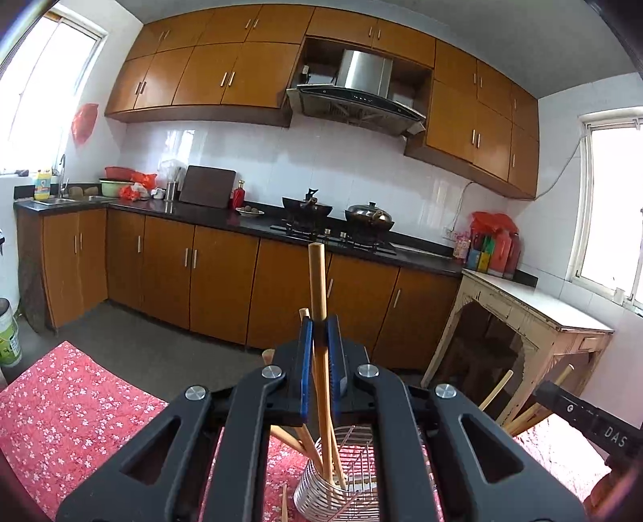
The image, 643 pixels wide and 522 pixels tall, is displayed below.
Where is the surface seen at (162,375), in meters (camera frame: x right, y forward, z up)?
(-0.804, 0.977, -0.582)

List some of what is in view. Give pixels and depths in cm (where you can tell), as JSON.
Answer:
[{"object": "holder", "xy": [322, 490]}, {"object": "chopstick", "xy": [318, 289], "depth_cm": 11.4}]

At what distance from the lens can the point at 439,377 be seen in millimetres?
1244

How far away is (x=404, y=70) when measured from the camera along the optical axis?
1325 mm

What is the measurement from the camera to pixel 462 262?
1.713m

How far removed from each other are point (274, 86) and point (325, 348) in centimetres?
158.4

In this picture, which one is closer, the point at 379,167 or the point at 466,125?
the point at 466,125

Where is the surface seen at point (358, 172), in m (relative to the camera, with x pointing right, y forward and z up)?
(0.274, 1.704, 0.641)

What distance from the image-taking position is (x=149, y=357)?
3.447ft

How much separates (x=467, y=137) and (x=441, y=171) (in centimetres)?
42.2

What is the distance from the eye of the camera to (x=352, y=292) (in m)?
1.310

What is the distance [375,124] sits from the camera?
150.3cm

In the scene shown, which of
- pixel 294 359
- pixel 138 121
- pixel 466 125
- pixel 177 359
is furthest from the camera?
pixel 138 121

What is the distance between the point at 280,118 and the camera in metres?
1.431

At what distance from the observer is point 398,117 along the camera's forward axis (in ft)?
4.166

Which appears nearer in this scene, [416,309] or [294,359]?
[294,359]

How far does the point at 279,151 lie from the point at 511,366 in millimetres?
2036

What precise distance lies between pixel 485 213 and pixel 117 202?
2.803m
